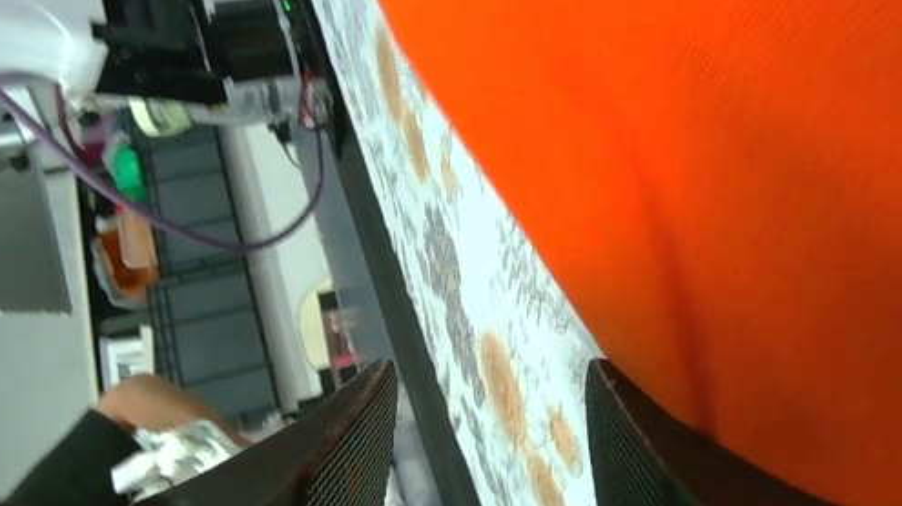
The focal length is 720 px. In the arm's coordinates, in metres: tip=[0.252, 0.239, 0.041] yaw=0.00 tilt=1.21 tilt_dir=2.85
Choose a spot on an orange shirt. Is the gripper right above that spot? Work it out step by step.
Orange shirt: at (780, 64)
Where the gripper would land: (600, 345)
Error right in the image ≈ 0.036 m
Error up in the image ≈ 0.073 m
Image right, in the arm's axes = (cos(yaw), sin(yaw)) = (cos(0.00), sin(0.00)) = (1.000, 0.000)
Image up, in the arm's axes = (-sin(yaw), cos(yaw)) = (0.000, 1.000)
Move = error right * image right + error up * image up = 0.036 * (1.000, 0.000) + 0.073 * (0.000, 1.000) = (0.036, 0.073) m
New position = tip + move = (0.252, 0.239) + (0.036, 0.073) = (0.288, 0.312) m
Length of the move = sqrt(0.036^2 + 0.073^2) = 0.081 m
Lined up (within 0.02 m)? 0.081 >= 0.02, so no
